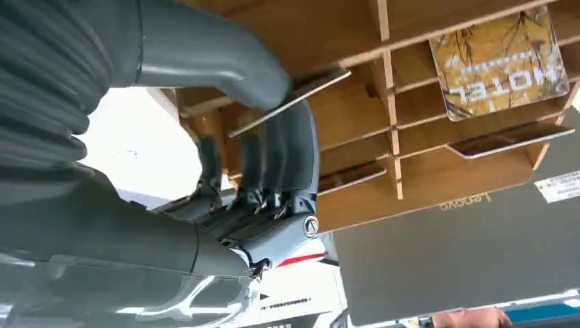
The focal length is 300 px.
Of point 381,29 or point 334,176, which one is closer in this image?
point 381,29

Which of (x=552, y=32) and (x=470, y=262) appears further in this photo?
(x=470, y=262)

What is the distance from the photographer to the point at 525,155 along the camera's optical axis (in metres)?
0.218

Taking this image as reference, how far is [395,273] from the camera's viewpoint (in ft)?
1.230

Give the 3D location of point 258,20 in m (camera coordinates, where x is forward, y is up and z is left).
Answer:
(0.155, 0.077, 0.017)

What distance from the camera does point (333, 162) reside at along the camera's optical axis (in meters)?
0.197

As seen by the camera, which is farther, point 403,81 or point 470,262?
point 470,262

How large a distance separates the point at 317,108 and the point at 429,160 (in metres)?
0.110

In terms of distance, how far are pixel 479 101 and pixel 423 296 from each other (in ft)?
0.938

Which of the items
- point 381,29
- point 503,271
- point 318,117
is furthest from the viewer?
point 503,271

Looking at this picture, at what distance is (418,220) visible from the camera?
39.8cm

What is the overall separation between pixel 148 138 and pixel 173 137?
0.068 ft

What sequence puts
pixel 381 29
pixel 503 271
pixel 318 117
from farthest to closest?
pixel 503 271 → pixel 318 117 → pixel 381 29

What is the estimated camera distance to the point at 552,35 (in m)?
0.141

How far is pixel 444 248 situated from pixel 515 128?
0.236 m

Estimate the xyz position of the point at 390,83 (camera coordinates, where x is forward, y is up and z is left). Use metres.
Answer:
(0.152, 0.043, -0.052)

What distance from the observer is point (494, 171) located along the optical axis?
22.0cm

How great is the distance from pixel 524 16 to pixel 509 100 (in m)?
0.041

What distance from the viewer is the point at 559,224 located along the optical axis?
0.337 meters

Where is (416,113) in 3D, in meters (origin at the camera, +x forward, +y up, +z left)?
(0.171, 0.031, -0.073)

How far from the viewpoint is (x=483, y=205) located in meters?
0.377

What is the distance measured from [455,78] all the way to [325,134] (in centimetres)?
7.4

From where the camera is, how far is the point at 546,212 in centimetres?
34.7
